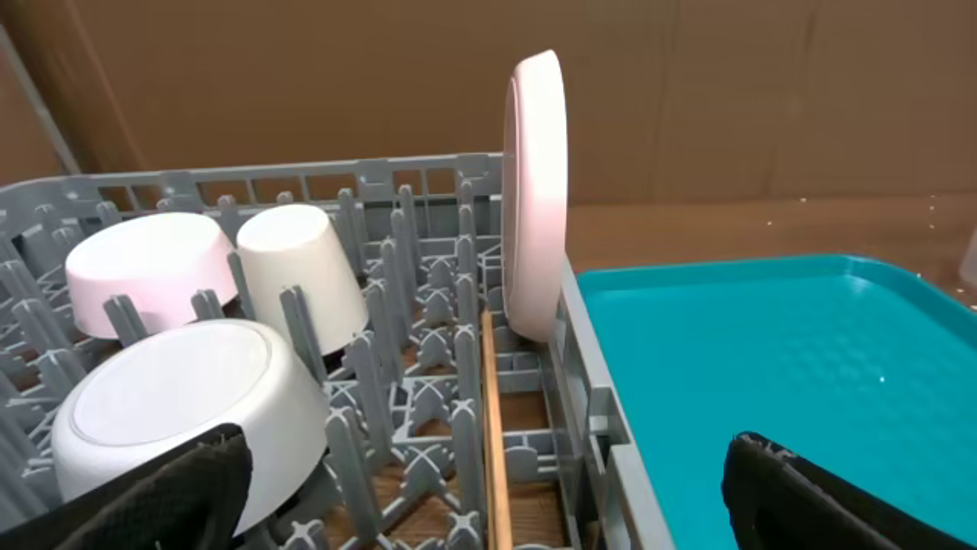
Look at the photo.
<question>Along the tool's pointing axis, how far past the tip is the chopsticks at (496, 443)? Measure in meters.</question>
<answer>Roughly 0.120 m.</answer>
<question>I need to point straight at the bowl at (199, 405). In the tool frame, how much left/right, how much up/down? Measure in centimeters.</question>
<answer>Left 12.2 cm and down 6.8 cm.</answer>
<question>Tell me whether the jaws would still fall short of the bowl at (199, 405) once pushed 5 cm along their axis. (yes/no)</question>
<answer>Yes.</answer>
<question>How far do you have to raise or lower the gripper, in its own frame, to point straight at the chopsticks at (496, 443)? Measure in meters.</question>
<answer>Down 0.117 m.</answer>
